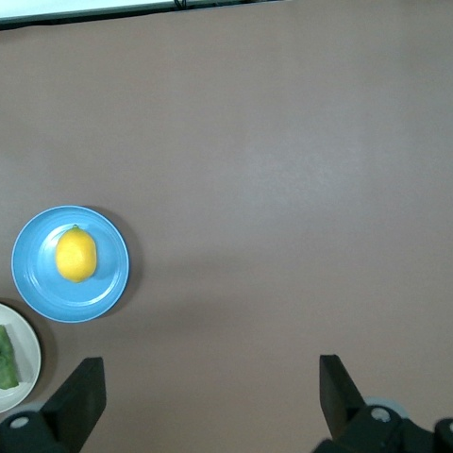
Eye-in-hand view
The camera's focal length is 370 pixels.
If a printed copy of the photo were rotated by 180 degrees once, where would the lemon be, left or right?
right
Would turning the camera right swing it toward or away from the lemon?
away from
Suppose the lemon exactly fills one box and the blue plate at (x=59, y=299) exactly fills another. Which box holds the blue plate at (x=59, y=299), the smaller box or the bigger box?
the bigger box
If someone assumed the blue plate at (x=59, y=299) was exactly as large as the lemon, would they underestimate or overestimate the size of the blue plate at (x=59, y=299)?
underestimate
